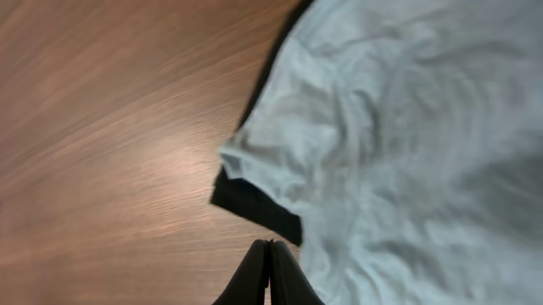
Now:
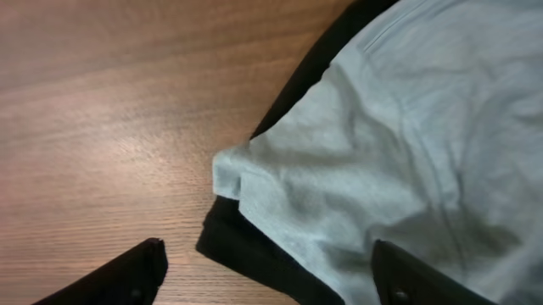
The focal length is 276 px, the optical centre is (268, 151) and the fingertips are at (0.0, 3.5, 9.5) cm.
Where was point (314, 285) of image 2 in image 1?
[281, 215]
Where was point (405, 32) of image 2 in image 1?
[328, 19]
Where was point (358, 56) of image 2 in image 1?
[297, 44]
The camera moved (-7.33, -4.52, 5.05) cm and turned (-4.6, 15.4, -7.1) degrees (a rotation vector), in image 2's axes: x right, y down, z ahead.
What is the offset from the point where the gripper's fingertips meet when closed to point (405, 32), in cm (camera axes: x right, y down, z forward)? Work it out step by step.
Same point in image 1: (328, 19)
Lens distortion: small
Without the rotation = (328, 19) rotated by (4.6, -15.4, 7.1) degrees = (271, -1)
Shift in x = 271 − 405 = -134 px
Pixels from centre = 271 − 268 = 3 px
Depth = (focal length × move right − pixels from centre × move ahead) / shift = (276 × (-7.33) − 3 × 5.05) / (-134) = (-2023.08 − 15.15) / (-134) = -2038.23 / (-134) = 15.2 cm
Right of the camera = (x − centre x) × depth / focal length = (405 − 268) × 15.2 / 276 = 7.5 cm
Down from the camera = (y − centre y) × depth / focal length = (32 − 151) × 15.2 / 276 = -6.6 cm
Offset = (right, down, depth) − fingertips = (7.5, -6.6, 15.2) − (0.0, 3.5, 9.5) = (7.5, -10.1, 5.7) cm
Between the fingers? no
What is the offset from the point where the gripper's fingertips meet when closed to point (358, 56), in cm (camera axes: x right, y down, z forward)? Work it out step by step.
Same point in image 1: (297, 44)
Lens distortion: small
Without the rotation = (297, 44) rotated by (4.6, -15.4, 7.1) degrees = (237, 17)
Shift in x = 237 − 358 = -121 px
Pixels from centre = 237 − 268 = -31 px
Depth = (focal length × move right − pixels from centre × move ahead) / shift = (276 × (-7.33) − (-31) × 5.05) / (-121) = (-2023.08 − (-156.55)) / (-121) = -1866.53 / (-121) = 15.4 cm
Right of the camera = (x − centre x) × depth / focal length = (358 − 268) × 15.4 / 276 = 5.0 cm
Down from the camera = (y − centre y) × depth / focal length = (56 − 151) × 15.4 / 276 = -5.3 cm
Offset = (right, down, depth) − fingertips = (5.0, -5.3, 15.4) − (0.0, 3.5, 9.5) = (5.0, -8.8, 5.9) cm
Between the fingers? no
